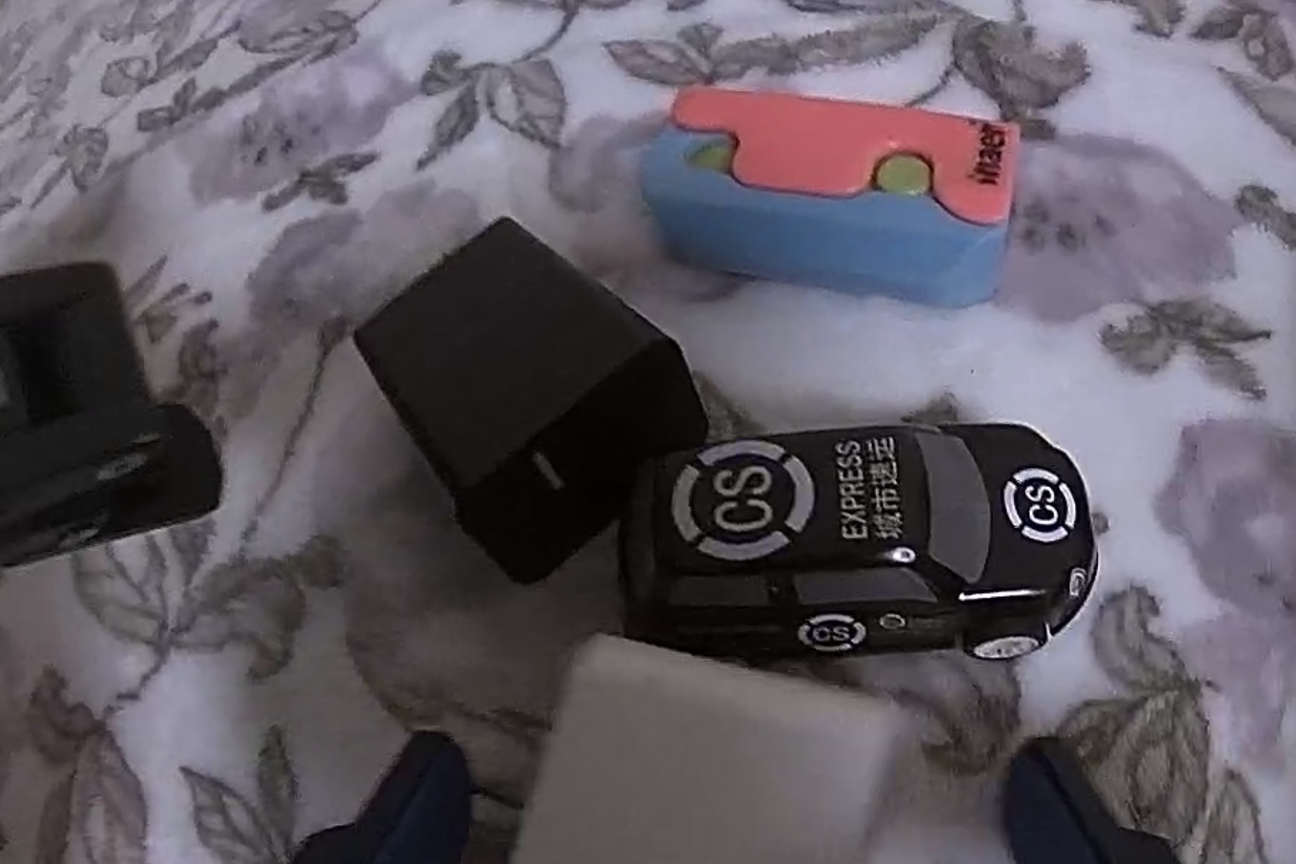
Physically, the black toy car at pixel (883, 535) is about 2.7 inches in length.
To grasp the black toy car at pixel (883, 535), the gripper must open about 1.3 inches.
Straight-line distance, the black toy car at pixel (883, 535) to the white charger at pixel (701, 812): 1.7 inches.
The depth of the black toy car at pixel (883, 535) is 4.5 inches.
The camera is separated from the white charger at pixel (701, 812) by 4.0 inches.
